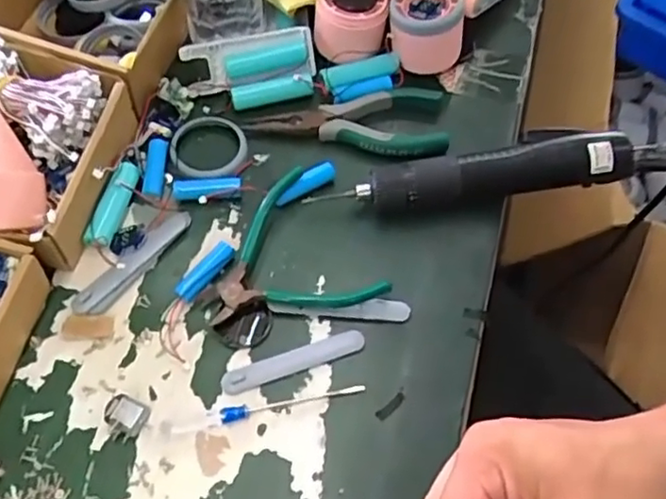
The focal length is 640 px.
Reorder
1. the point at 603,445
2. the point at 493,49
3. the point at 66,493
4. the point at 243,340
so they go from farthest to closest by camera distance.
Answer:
1. the point at 493,49
2. the point at 243,340
3. the point at 66,493
4. the point at 603,445

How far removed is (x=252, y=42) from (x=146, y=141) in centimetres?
11.6

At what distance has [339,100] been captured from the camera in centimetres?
52.7

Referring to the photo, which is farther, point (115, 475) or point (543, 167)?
point (543, 167)

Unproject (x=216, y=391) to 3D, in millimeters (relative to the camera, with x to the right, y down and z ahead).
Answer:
(-74, 90, 409)

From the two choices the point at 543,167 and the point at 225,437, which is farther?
the point at 543,167

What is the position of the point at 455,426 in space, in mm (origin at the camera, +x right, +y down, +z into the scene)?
(76, 111, 400)

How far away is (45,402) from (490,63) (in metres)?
0.434

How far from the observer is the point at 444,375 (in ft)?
1.366

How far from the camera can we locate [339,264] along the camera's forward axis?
45.4 cm

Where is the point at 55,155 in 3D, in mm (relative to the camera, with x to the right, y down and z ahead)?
(-193, -65, 449)

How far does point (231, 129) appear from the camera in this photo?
0.512m

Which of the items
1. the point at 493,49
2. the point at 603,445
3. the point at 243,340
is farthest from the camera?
the point at 493,49

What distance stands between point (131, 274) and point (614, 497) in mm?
319

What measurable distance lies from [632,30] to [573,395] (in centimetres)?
39.2

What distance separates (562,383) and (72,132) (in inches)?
20.20

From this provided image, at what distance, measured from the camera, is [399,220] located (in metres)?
0.470

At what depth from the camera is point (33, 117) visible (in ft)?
1.456

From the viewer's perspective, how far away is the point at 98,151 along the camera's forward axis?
445 millimetres

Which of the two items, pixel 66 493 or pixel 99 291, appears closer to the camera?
pixel 66 493

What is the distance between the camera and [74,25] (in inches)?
21.12

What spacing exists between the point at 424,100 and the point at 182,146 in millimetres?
196

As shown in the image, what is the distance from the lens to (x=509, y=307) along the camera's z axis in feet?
2.267
